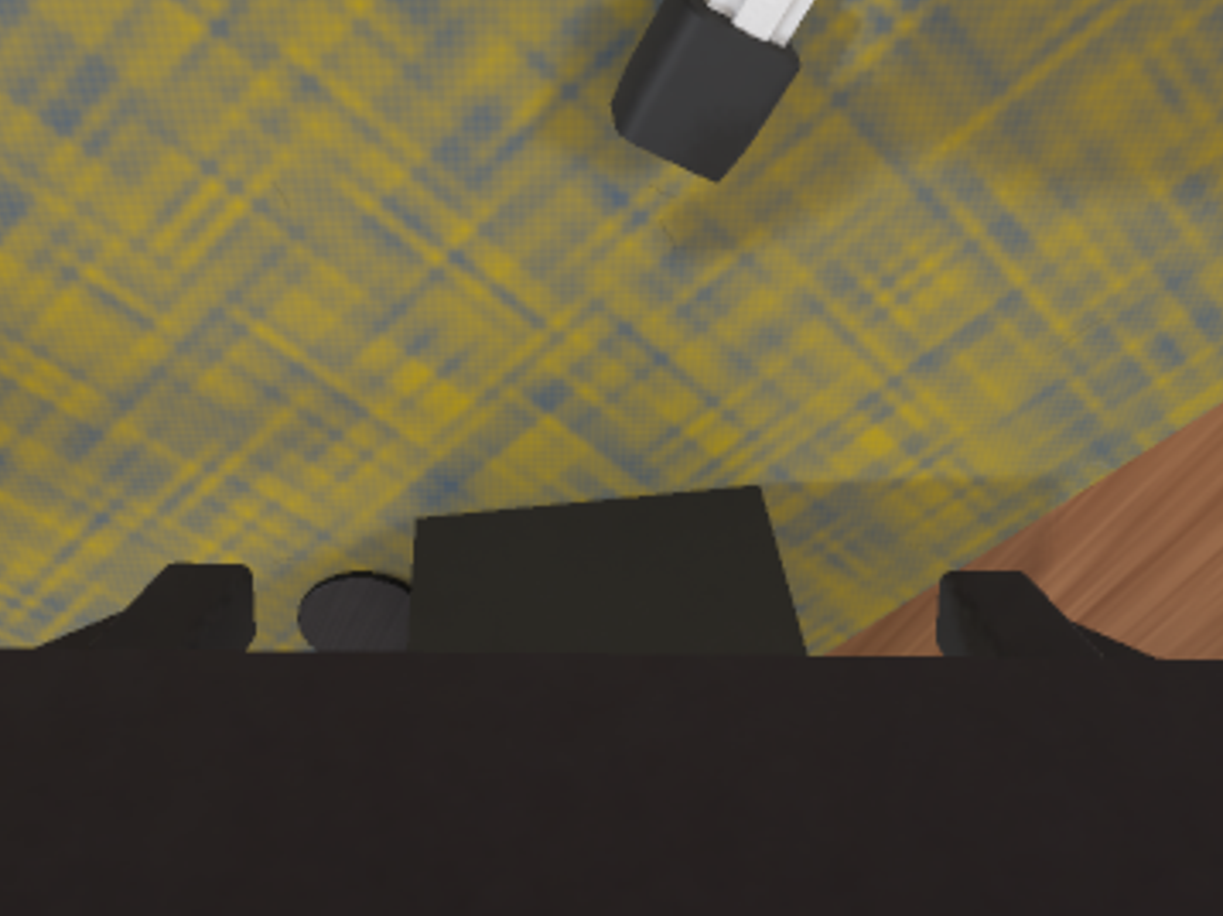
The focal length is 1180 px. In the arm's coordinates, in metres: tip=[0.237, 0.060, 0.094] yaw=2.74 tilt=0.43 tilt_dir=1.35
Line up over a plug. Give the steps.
Plug: at (729, 39)
Where the gripper would land: (558, 246)
Gap right in the picture ≈ 0.020 m
Gap up in the picture ≈ 0.037 m
Picture right, in the arm's axes = (cos(yaw), sin(yaw)) = (cos(2.74), sin(2.74)) = (-0.920, 0.391)
Picture up, in the arm's axes = (-sin(yaw), cos(yaw)) = (-0.391, -0.920)
Move = gap right * picture right + gap up * picture up = 0.020 * (-0.920, 0.391) + 0.037 * (-0.391, -0.920) = (-0.033, -0.026) m
Target = tip + move = (0.237, 0.060) + (-0.033, -0.026) = (0.204, 0.034) m
Length of the move = sqrt((-0.033)^2 + (-0.026)^2) = 0.042 m
Lined up already (within 0.02 m)? 0.042 >= 0.02, so no
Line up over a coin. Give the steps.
Coin: at (356, 613)
Where the gripper would land: (558, 246)
Gap right in the picture ≈ -0.039 m
Gap up in the picture ≈ -0.075 m
Picture right, in the arm's axes = (cos(yaw), sin(yaw)) = (cos(2.74), sin(2.74)) = (-0.920, 0.391)
Picture up, in the arm's axes = (-sin(yaw), cos(yaw)) = (-0.391, -0.920)
Move = gap right * picture right + gap up * picture up = -0.039 * (-0.920, 0.391) + (-0.075) * (-0.391, -0.920) = (0.065, 0.054) m
Target = tip + move = (0.237, 0.060) + (0.065, 0.054) = (0.302, 0.114) m
Length of the move = sqrt(0.065^2 + 0.054^2) = 0.085 m
Lined up already (within 0.02 m)? 0.085 >= 0.02, so no
